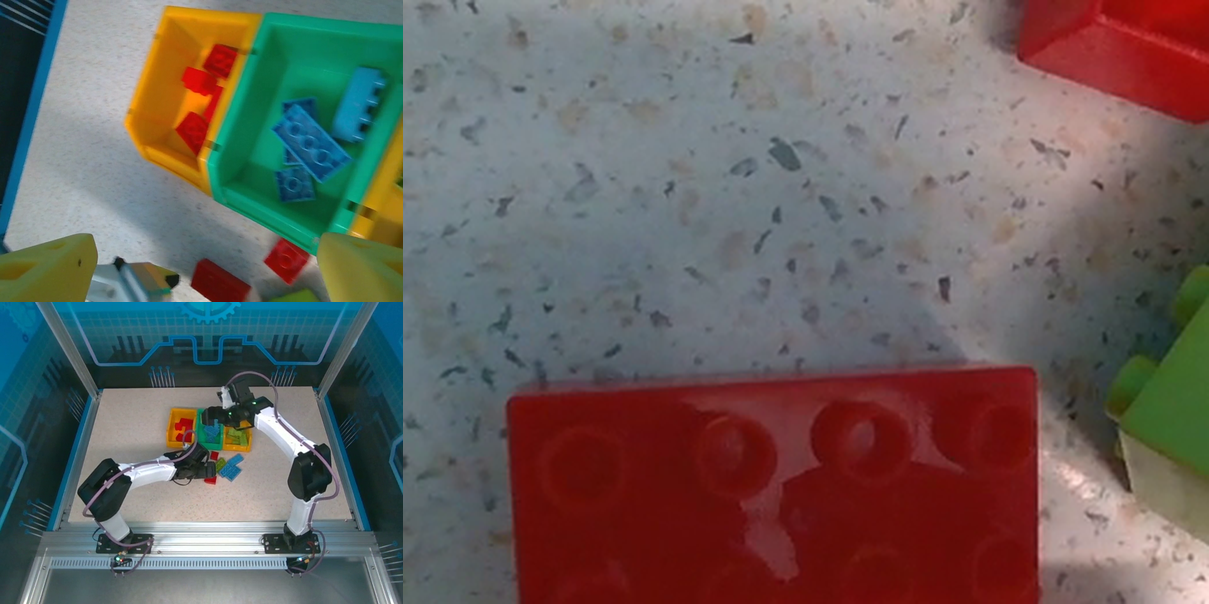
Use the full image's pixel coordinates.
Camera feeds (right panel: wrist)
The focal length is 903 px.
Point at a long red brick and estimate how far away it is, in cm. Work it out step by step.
Position in the image: (773, 515)
Endpoints: (515, 535), (1037, 500)
Size in pixels = √((1037 − 515)² + (535 − 500)²) = 523 px
Actual size ≈ 6.2 cm
Distance = focal length × actual size / size in pixels = 903 × 6.2 / 523 = 10.7 cm
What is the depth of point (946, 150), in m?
0.128
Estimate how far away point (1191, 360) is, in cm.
11.3
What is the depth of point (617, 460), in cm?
10.0
